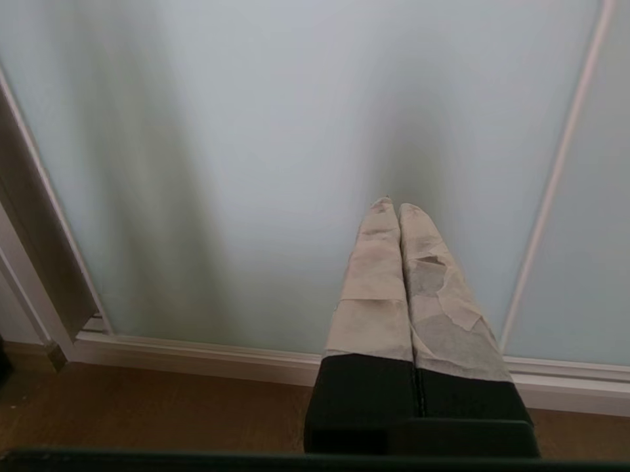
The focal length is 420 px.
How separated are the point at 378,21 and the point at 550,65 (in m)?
0.223

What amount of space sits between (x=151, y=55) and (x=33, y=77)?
0.195 metres

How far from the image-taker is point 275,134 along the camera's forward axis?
63.2 centimetres

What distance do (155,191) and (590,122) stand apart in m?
0.670

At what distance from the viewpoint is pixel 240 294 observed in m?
0.846

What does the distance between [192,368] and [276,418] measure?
0.234 m

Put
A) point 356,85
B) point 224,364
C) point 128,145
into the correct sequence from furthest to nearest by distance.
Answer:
point 224,364
point 128,145
point 356,85

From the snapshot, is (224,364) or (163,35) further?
(224,364)

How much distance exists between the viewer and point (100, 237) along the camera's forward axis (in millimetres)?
826

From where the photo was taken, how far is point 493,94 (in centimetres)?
53.7

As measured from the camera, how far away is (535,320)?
2.458ft

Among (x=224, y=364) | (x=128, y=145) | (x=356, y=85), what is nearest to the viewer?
(x=356, y=85)

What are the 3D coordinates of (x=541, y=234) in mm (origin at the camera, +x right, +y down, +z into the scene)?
(363, -3, 646)

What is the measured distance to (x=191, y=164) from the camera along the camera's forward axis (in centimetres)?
69.0

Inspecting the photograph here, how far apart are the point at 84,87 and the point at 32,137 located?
0.147 metres

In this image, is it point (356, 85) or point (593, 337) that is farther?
point (593, 337)

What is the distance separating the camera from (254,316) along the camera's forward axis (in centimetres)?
87.8

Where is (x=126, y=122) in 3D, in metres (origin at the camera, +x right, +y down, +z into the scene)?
(-0.281, -0.172, 0.668)

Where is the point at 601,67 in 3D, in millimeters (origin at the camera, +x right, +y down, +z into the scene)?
(358, -211, 493)

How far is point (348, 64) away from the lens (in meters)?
0.554

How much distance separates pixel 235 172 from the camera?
0.684 metres

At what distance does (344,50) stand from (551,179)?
0.347 m

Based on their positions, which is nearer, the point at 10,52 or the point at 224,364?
the point at 10,52
